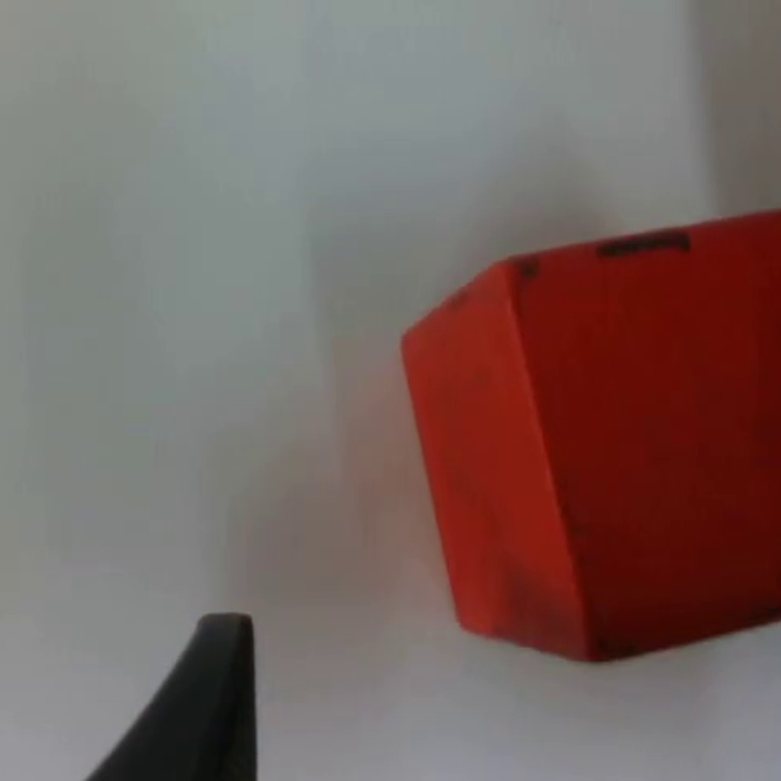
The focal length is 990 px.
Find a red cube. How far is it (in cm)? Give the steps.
Pixel: (607, 389)
Edge pixels: (594, 244), (665, 646)
Apparent size = √((665 − 594)² + (646 − 244)²) = 408 px
True size ≈ 4.9 cm
Depth = focal length × true size ÷ apparent size = 990 × 4.9 ÷ 408 = 11.9 cm
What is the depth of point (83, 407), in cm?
16.2
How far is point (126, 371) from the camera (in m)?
0.164
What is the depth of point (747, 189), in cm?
18.3
